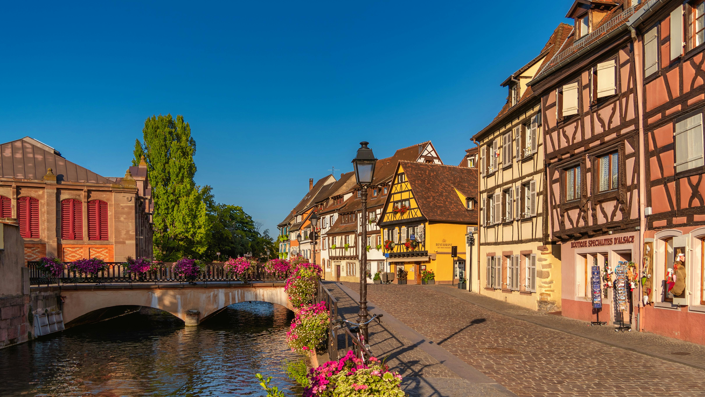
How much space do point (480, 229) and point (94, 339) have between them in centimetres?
1952

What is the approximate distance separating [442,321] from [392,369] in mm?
8029

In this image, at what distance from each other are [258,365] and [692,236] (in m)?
12.2

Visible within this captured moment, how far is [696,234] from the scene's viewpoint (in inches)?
548

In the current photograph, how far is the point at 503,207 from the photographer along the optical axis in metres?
27.6

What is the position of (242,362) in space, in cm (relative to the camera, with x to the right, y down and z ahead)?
(-344, 511, 1773)

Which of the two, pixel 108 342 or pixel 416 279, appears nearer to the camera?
pixel 108 342

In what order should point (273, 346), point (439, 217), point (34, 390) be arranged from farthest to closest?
point (439, 217)
point (273, 346)
point (34, 390)

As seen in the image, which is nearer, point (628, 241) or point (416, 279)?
point (628, 241)

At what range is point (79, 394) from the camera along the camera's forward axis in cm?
1362

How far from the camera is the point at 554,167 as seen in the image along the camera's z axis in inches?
830

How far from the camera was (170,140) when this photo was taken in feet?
160

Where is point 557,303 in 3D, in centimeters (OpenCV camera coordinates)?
(777, 397, 2220)

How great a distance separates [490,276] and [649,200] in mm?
13451

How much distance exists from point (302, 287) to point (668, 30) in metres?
14.0

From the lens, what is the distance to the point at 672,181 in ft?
49.5

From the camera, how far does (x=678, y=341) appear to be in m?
14.5

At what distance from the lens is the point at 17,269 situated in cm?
2048

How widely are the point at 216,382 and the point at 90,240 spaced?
2112cm

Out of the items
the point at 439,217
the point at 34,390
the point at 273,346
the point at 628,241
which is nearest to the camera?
the point at 34,390

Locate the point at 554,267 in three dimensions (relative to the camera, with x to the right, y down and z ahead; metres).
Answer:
(7.80, 2.66, 22.50)

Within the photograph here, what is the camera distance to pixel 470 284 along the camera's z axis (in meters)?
32.2

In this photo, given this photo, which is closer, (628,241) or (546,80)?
(628,241)
